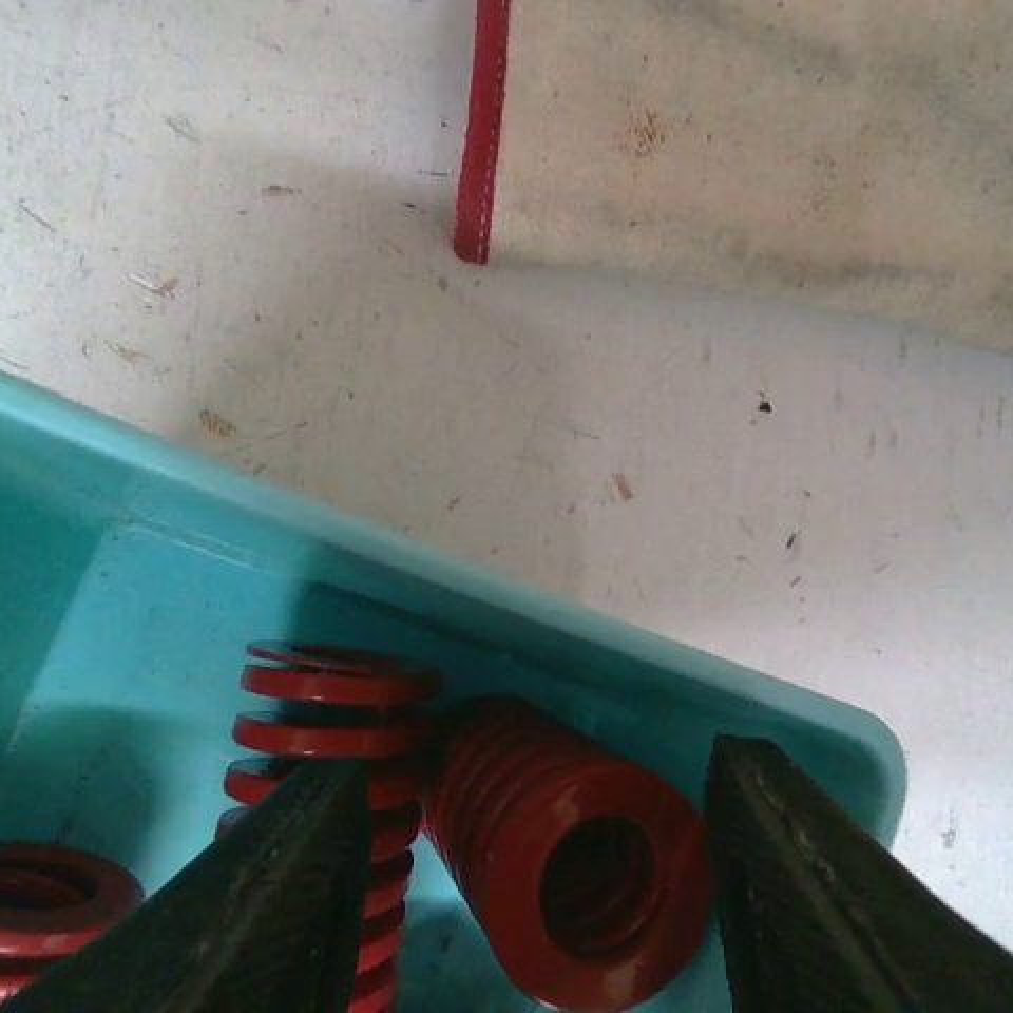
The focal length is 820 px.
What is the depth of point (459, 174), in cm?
15.2
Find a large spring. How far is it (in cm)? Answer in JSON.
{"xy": [562, 807], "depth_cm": 9.7}
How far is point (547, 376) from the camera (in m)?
0.155
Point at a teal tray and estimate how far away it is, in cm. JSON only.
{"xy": [66, 579], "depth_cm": 12.2}
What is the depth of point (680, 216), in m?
0.149
